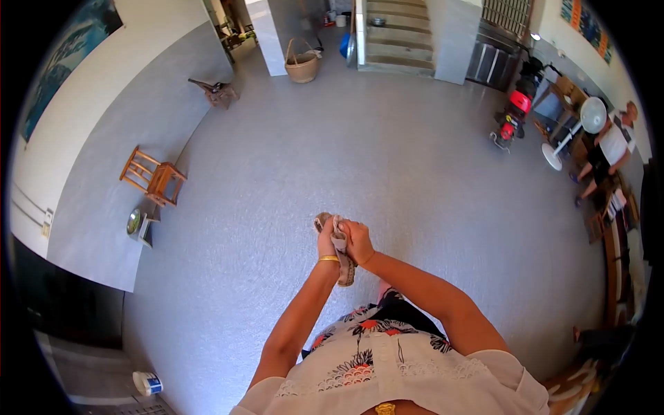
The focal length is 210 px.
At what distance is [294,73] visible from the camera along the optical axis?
5.780ft

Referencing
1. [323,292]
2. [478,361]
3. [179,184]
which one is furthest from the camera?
[179,184]

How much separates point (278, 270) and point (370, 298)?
581 mm

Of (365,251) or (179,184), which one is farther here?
(179,184)

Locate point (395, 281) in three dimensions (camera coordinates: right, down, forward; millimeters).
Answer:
(114, 130, 366)

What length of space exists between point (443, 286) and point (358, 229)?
7.61 inches

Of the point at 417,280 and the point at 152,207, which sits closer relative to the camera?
the point at 417,280

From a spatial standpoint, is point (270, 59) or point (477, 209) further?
point (270, 59)

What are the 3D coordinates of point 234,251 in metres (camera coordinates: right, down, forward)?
(-0.687, 0.276, 1.337)

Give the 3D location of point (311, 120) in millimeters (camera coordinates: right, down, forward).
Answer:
(-208, -841, 1821)

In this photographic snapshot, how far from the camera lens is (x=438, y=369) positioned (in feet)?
0.602

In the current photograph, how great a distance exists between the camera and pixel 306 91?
1979 mm

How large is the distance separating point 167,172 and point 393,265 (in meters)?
1.889

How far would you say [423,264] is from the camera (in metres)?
1.191

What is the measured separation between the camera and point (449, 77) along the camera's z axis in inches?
65.97

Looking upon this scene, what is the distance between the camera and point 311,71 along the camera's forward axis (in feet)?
5.965

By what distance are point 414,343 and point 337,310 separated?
93.6cm

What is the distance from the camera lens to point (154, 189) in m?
1.270

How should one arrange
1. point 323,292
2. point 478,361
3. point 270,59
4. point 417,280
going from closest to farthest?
point 478,361 < point 417,280 < point 323,292 < point 270,59

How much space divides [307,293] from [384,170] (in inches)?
50.83

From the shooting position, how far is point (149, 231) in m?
1.386

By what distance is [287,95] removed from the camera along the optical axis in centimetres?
196.3

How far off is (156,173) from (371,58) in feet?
8.367
